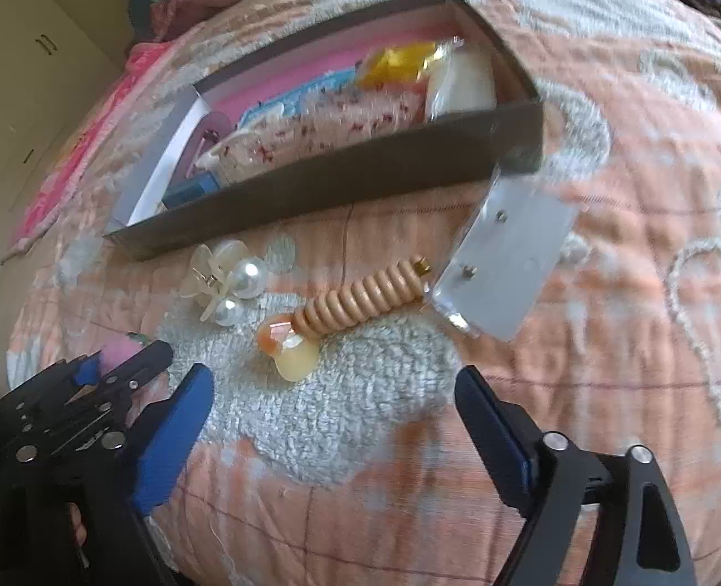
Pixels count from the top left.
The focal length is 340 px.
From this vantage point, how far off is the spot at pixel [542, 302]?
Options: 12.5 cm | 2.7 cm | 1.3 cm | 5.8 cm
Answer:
12.5 cm
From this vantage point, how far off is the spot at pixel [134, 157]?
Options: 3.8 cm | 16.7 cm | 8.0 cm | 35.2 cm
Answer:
35.2 cm
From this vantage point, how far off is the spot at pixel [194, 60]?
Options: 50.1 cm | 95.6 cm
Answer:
50.1 cm
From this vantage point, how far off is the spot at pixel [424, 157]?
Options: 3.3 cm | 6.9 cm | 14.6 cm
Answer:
14.6 cm
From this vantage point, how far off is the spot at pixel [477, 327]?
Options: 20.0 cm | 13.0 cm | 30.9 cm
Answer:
13.0 cm
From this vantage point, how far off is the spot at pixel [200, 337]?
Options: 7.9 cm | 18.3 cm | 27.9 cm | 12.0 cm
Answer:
18.3 cm
